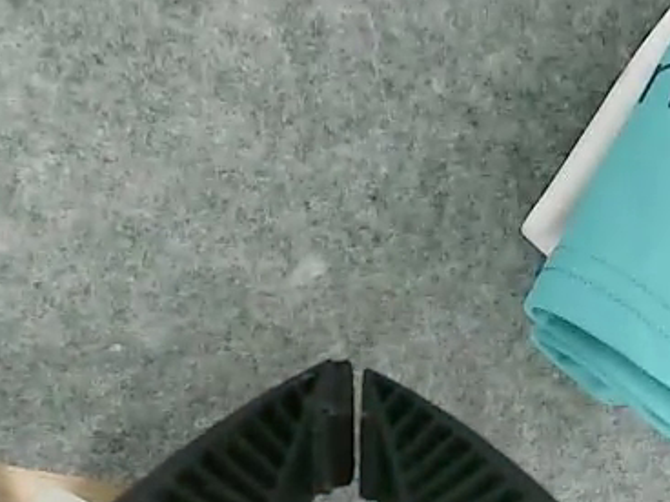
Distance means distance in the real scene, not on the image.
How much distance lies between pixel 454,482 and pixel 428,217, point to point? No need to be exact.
6 in

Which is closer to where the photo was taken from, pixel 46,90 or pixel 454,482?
pixel 454,482

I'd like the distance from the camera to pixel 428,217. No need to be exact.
10 in

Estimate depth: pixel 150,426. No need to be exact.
10 in

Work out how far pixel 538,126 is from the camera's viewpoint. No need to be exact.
10 in

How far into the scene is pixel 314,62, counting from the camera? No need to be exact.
9 in

